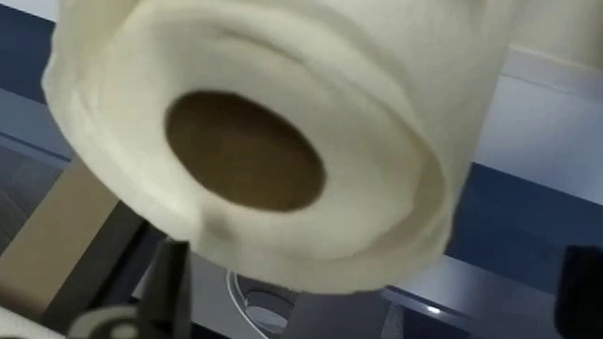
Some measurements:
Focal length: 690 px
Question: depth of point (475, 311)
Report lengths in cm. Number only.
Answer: 54.7

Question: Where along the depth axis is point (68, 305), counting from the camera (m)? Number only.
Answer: 0.380

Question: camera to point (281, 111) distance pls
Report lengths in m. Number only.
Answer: 0.127

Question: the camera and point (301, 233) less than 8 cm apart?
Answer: nope

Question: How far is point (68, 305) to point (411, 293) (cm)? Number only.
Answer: 29.3

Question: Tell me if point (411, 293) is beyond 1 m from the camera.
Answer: nope

